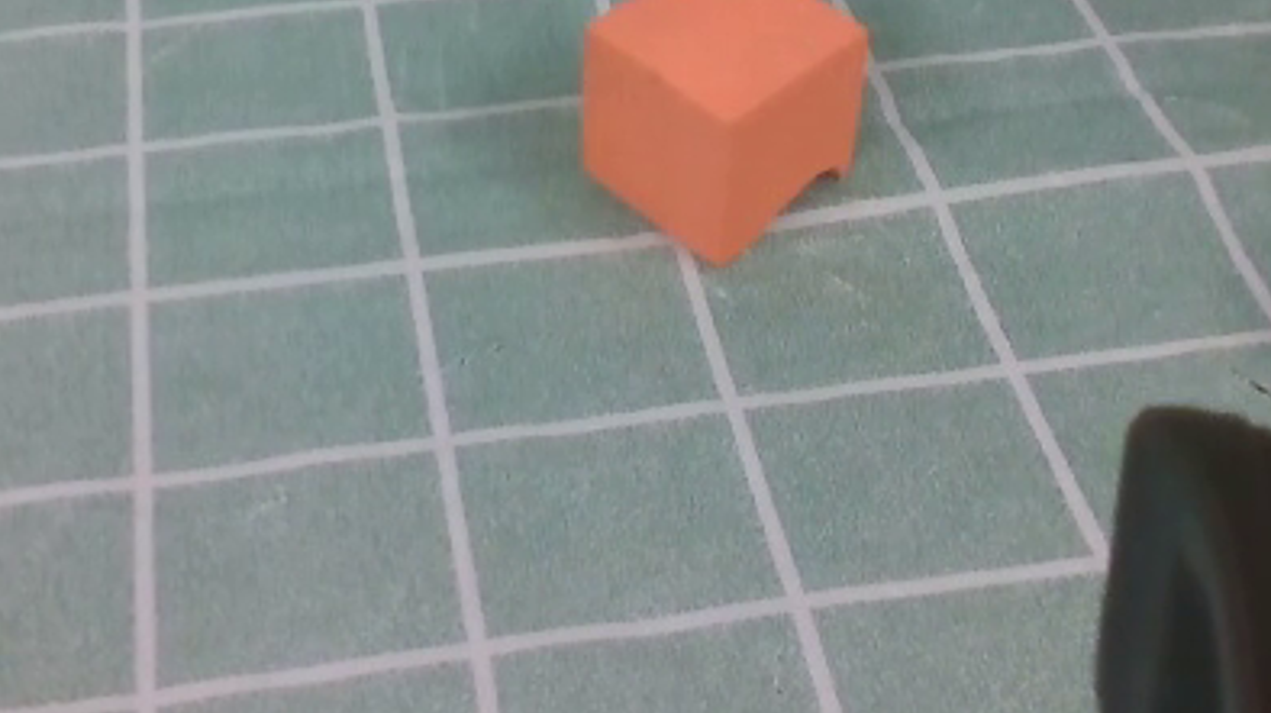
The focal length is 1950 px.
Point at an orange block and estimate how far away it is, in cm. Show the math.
Location: (720, 79)
Edge pixels: (606, 14), (826, 173)
Size in pixels = √((826 - 606)² + (173 - 14)²) = 271 px
Physical size ≈ 5.0 cm
Depth = focal length · physical size / size in pixels = 1950 · 5.0 / 271 = 36.0 cm
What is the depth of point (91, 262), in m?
0.352
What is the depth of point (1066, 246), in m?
0.350
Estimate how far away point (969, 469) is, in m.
0.313
